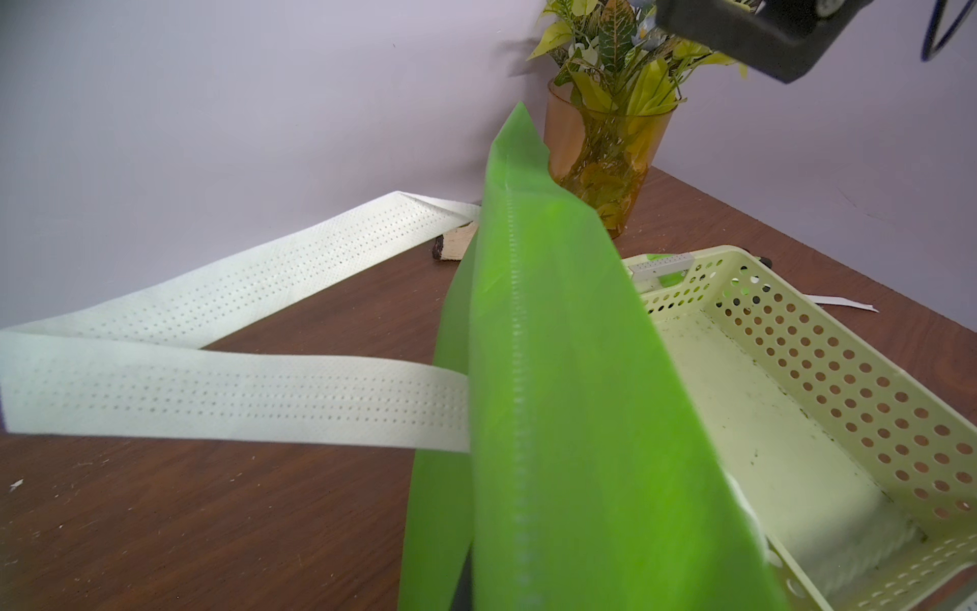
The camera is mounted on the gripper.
the pale green perforated basket near (850, 456) left-right relation to gripper = Right.
the pale green perforated basket near (850, 456) ahead of fingertips along the approach axis = 0.17 meters.
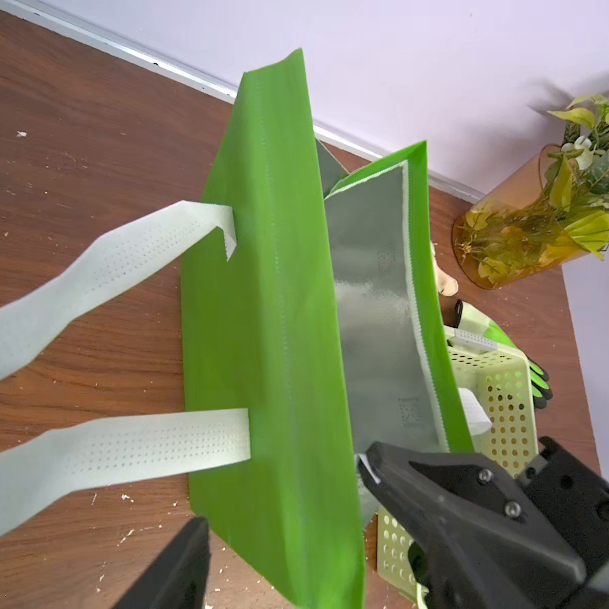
the white strap near (150, 449) left-right relation to gripper = Left.
the white strap near (150, 449) ahead of fingertips along the approach axis = 0.04 meters.
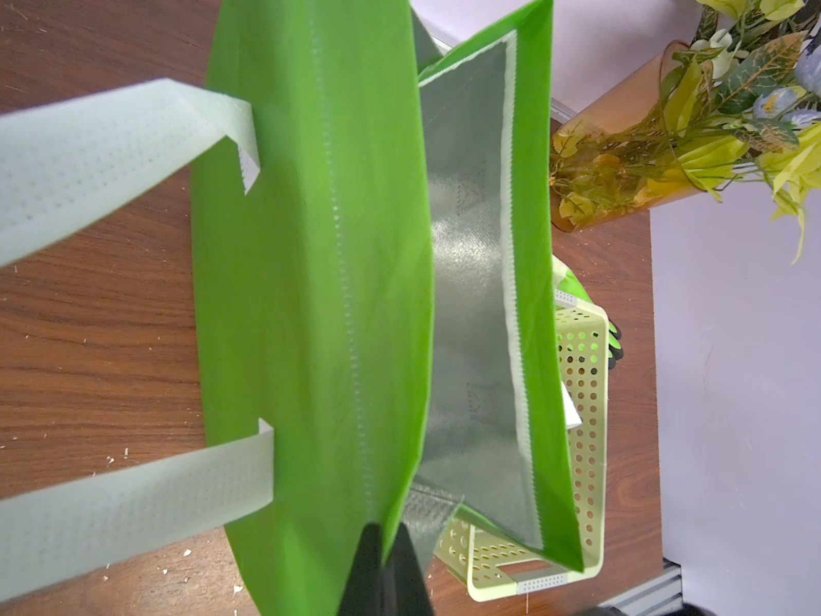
the white strap near (16, 178) left-right relation to gripper = Left.
the white strap near (16, 178) ahead of fingertips along the approach axis = 0.02 meters.
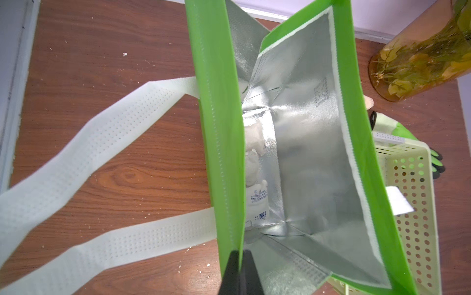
the white strap near (143, 110) left-right relation to gripper = Left.
the white strap near (143, 110) ahead of fingertips along the approach axis = 0.05 meters.
